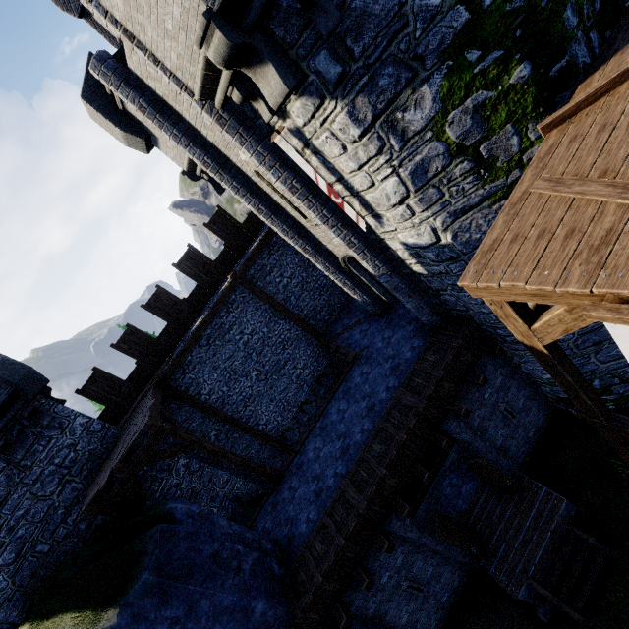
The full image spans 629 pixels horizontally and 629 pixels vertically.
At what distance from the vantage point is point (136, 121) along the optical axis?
31.0 feet

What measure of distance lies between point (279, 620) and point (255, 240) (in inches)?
494

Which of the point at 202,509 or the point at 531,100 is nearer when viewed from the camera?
the point at 531,100

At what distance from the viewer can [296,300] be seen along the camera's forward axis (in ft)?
46.4

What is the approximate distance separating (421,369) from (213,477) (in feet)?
29.4

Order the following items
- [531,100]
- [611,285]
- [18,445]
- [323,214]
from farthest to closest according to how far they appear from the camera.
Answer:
[18,445]
[323,214]
[531,100]
[611,285]

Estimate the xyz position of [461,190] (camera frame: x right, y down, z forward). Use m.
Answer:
(2.78, -2.35, 5.96)

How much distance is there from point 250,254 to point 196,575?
10317 mm

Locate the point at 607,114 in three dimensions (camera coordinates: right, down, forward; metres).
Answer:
(3.76, -2.56, 4.03)

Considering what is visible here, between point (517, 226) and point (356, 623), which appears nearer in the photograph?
point (517, 226)

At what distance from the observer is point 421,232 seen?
6770 millimetres

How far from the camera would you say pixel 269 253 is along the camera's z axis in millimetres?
13375

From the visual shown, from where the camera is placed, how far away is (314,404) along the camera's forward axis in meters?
15.2

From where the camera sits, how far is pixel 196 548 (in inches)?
322

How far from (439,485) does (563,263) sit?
316 inches

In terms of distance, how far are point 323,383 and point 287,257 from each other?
6305mm

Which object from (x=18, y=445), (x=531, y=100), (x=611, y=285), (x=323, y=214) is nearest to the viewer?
(x=611, y=285)

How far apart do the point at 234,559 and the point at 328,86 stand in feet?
35.8

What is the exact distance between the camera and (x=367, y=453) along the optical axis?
8.88 meters

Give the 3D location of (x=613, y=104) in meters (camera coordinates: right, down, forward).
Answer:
(3.85, -2.70, 4.05)

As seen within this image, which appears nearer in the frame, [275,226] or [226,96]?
[226,96]

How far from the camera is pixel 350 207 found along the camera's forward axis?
696 cm

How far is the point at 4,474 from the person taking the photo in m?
8.77
